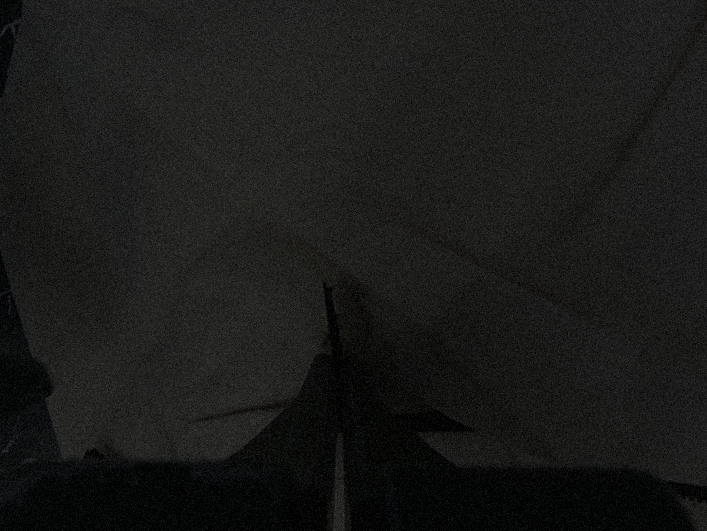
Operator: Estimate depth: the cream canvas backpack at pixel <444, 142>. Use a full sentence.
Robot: Relative to the camera, the cream canvas backpack at pixel <444, 142> sits at a depth of 13.4 cm.
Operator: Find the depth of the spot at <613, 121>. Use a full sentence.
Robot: The spot at <613, 121> has a depth from the camera of 12.4 cm.
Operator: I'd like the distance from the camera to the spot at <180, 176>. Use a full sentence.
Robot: From the viewpoint of this photo, the spot at <180, 176> is 17.4 cm away.
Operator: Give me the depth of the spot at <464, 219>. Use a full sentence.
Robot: From the viewpoint of this photo, the spot at <464, 219> is 13.5 cm away.
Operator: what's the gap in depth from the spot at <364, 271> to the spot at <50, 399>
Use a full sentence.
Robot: Along the viewing axis, the spot at <50, 399> lies beyond the spot at <364, 271> by 7.2 cm.
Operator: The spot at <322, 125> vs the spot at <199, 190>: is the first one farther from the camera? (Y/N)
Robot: N.
